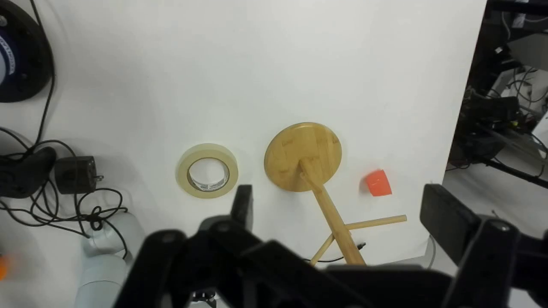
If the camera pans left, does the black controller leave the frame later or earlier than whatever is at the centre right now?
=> later
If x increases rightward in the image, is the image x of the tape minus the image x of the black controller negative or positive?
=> positive
